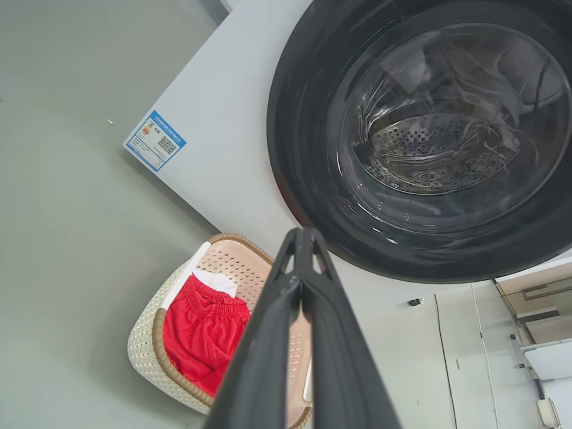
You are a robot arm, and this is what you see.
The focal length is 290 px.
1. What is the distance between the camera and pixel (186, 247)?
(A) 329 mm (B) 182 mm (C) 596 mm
(C)
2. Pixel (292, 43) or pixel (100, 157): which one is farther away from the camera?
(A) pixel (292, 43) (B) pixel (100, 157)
(B)
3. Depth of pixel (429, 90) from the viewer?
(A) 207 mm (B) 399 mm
(B)
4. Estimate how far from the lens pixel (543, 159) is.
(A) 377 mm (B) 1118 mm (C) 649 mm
(A)
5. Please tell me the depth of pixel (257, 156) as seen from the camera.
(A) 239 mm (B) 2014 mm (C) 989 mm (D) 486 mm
(D)
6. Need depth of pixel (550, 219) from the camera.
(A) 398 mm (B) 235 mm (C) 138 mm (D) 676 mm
(A)
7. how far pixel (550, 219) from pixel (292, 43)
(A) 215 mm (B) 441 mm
(B)
